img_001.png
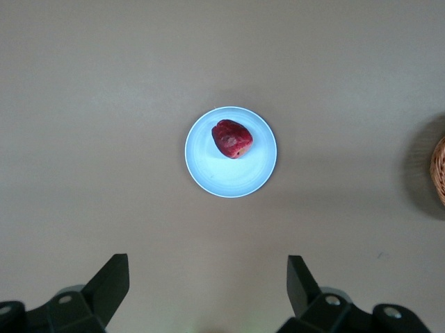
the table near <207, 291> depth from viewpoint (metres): 0.67
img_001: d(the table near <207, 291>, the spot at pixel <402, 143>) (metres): 0.57
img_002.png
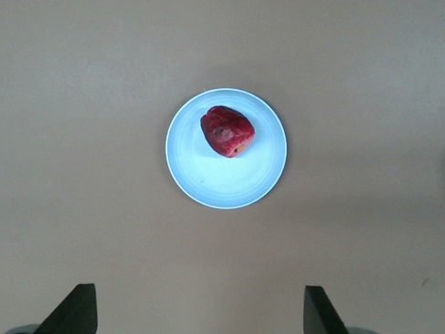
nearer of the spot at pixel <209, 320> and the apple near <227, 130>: apple near <227, 130>
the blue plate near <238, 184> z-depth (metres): 0.61
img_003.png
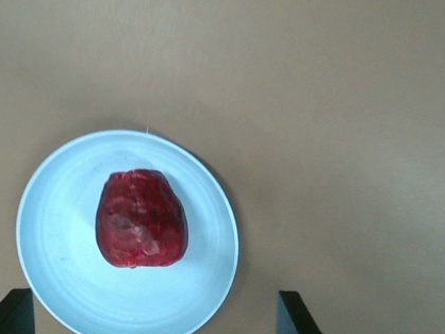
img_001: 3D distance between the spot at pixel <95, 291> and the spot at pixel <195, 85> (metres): 0.53
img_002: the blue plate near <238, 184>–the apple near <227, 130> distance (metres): 0.11
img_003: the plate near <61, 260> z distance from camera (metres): 0.38
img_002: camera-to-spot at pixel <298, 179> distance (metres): 0.61
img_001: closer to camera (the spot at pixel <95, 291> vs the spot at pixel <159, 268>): spot at pixel <95, 291>
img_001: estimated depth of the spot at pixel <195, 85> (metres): 0.59
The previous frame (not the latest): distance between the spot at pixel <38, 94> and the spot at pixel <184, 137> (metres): 0.26
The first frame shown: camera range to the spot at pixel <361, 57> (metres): 0.56
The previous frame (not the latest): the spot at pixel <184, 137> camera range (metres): 0.60
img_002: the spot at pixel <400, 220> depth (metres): 0.61
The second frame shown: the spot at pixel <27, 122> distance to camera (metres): 0.61
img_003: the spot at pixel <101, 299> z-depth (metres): 0.38
